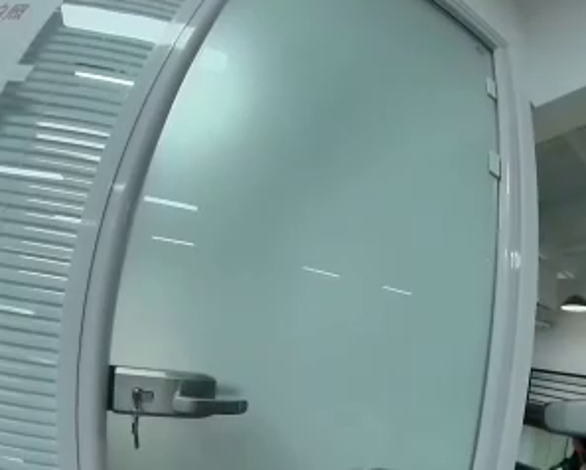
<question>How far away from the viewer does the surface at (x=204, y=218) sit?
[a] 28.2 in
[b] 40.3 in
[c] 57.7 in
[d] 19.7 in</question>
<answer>d</answer>
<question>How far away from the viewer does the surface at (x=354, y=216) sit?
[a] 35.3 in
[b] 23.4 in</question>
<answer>b</answer>
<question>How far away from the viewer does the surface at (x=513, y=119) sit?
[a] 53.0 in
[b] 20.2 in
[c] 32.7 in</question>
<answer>c</answer>
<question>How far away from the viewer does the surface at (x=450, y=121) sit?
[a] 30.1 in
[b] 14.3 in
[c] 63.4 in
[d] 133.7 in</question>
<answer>a</answer>
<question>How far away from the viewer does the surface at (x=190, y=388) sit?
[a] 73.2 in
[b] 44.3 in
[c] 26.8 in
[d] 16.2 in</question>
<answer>d</answer>
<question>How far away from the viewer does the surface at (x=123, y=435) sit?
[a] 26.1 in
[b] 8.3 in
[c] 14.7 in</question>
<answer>c</answer>
